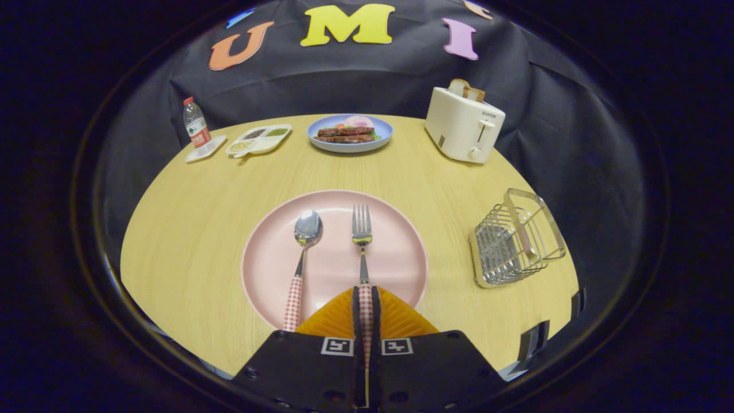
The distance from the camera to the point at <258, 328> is 12 centimetres.
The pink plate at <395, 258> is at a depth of 20 centimetres.
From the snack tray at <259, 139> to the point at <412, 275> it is 46 centimetres.
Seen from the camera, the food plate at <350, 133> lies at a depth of 36 centimetres.
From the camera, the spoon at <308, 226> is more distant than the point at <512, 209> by 7 centimetres.
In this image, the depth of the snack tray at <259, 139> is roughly 36 centimetres.
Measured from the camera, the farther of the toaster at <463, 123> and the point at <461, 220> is the toaster at <463, 123>.
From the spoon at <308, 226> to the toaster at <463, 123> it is 35 centimetres.
